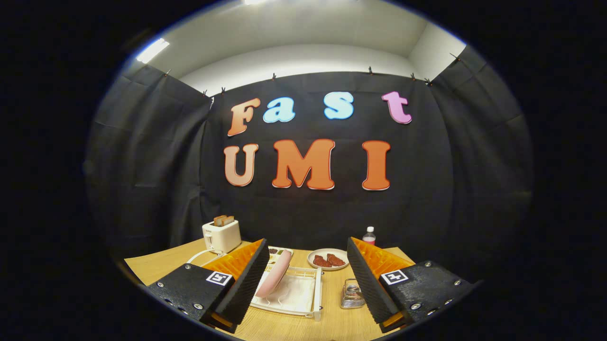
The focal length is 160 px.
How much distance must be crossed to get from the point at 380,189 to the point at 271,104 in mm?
902

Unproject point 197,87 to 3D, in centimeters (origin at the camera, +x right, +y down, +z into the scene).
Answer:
(-144.6, -134.0, 129.7)

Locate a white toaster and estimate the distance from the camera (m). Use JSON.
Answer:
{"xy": [221, 235], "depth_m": 0.545}

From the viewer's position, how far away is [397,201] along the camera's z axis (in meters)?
0.704

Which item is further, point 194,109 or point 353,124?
point 194,109

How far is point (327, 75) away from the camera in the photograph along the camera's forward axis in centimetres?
88.6

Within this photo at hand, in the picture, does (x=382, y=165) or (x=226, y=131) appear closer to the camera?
(x=382, y=165)

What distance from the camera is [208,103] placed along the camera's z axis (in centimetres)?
103.0

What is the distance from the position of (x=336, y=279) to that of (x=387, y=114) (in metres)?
0.978

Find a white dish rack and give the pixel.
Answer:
(296, 296)

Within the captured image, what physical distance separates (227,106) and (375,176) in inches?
48.39

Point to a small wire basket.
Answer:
(352, 295)

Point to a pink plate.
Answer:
(275,273)

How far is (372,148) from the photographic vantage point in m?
0.757

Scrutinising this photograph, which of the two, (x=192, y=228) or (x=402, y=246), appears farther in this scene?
(x=192, y=228)

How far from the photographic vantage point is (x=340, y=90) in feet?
2.772

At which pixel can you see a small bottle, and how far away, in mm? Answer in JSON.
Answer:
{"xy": [369, 235], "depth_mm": 566}

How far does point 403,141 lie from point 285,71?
1.194m

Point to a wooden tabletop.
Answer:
(156,267)

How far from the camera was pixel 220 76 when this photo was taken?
127.1 centimetres

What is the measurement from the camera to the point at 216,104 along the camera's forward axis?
3.410ft

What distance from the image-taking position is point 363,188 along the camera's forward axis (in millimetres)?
746

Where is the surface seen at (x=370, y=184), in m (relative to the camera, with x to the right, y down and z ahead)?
(0.313, 0.045, 0.741)
